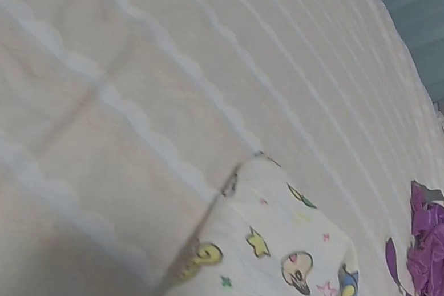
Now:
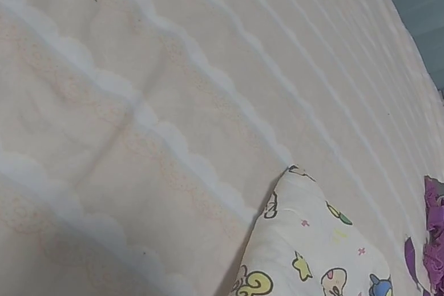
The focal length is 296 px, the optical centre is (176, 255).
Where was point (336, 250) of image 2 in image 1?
[299, 232]
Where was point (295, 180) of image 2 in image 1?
[259, 164]
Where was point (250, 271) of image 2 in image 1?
[201, 243]
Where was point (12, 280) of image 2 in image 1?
out of view
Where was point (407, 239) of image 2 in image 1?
[389, 239]
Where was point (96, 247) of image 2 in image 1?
[50, 209]
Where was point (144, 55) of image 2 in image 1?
[113, 40]
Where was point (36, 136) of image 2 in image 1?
[3, 106]
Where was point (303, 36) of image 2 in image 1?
[283, 33]
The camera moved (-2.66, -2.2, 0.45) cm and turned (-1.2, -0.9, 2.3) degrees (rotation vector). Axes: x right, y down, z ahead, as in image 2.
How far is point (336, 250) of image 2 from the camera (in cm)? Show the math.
Match in image 1: (299, 232)
Lens distortion: too large to triangulate
Depth ≈ 21.8 cm
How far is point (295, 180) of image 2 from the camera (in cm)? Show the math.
Match in image 1: (259, 164)
Lens distortion: too large to triangulate
Depth ≈ 21.6 cm
